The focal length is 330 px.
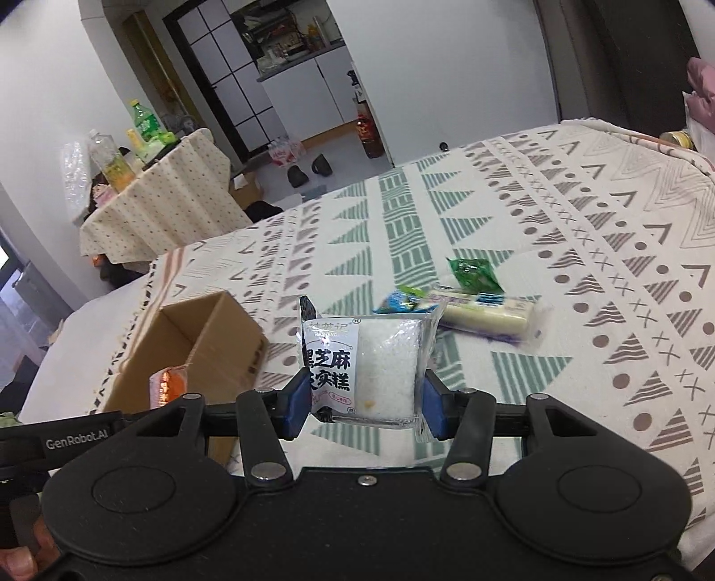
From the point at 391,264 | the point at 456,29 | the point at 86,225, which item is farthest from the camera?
the point at 456,29

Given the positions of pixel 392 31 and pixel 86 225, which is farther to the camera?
pixel 392 31

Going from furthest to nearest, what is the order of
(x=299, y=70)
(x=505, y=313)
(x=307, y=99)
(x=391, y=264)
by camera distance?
(x=307, y=99) > (x=299, y=70) > (x=391, y=264) > (x=505, y=313)

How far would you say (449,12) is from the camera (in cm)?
104.4

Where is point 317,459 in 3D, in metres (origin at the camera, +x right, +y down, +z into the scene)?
(-0.046, 0.156, 0.284)

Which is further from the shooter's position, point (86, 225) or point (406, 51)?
point (406, 51)

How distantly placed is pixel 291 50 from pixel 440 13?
5.779ft

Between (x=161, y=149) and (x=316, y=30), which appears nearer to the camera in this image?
(x=161, y=149)

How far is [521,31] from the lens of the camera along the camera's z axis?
1.067 meters

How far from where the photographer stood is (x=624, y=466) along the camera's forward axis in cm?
4.6

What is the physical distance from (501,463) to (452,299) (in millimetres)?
171

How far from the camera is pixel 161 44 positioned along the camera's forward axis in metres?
2.156

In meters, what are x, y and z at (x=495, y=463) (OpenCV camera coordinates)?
(0.098, 0.128, 0.215)

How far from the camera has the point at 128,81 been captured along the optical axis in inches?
48.83

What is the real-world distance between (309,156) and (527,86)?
1.748 m

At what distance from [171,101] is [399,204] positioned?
10.923 feet

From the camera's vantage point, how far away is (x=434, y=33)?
112.5 centimetres

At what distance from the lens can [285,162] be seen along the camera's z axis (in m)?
2.517

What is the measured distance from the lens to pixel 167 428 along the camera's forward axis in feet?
0.244

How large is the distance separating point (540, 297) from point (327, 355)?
275 millimetres

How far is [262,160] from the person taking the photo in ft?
9.863

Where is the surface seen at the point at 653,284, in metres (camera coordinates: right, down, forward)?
(0.307, -0.010, 0.258)

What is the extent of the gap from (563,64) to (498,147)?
110.0cm
